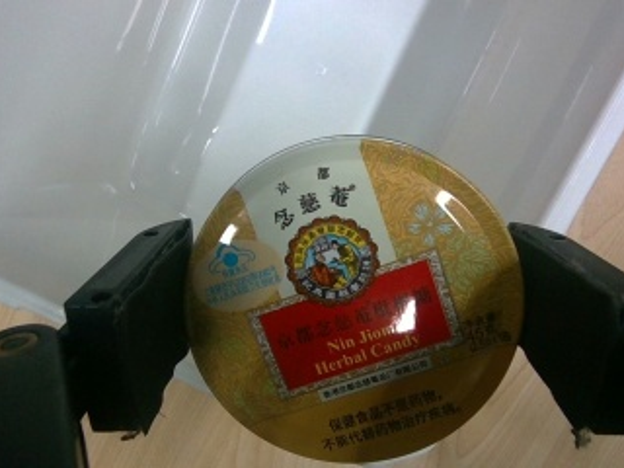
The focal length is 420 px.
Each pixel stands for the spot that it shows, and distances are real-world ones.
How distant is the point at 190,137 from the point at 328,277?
17.8 centimetres

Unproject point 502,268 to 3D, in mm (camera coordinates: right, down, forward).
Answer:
(38, 7, 85)

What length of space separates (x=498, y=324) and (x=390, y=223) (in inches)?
1.21

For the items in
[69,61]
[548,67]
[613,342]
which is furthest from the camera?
[548,67]

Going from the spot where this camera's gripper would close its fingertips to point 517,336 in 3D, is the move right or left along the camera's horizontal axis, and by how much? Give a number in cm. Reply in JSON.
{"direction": "right", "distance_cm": 3.3}

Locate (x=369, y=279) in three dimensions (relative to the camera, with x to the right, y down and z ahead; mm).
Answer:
(11, 9, 83)

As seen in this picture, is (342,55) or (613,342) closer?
(613,342)

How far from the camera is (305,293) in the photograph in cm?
8.3

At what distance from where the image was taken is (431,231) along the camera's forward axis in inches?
3.24

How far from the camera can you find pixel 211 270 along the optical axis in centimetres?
8.4

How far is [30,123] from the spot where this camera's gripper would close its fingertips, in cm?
13.7

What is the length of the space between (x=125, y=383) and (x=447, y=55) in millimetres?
219

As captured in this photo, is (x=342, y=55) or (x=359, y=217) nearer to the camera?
(x=359, y=217)

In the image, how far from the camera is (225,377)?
87 millimetres

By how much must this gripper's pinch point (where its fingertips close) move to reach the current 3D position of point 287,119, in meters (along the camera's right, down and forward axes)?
(-0.022, -0.069, 0.118)

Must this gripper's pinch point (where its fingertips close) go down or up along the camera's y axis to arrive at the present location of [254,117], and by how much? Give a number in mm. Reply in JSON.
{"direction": "up", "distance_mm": 70}

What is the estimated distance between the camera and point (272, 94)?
0.228 m

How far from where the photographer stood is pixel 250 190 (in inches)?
3.24

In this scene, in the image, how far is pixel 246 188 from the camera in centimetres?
8.3

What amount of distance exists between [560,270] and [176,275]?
7.5 cm

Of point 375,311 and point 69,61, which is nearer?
point 375,311

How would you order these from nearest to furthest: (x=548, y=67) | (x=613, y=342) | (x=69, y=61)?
(x=613, y=342)
(x=69, y=61)
(x=548, y=67)

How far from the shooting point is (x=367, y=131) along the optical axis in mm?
230

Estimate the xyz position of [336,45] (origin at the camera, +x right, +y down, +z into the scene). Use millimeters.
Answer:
(13, -100, 223)

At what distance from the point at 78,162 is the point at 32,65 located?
55 millimetres

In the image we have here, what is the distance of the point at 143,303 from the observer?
0.073 meters

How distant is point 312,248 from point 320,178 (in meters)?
0.014
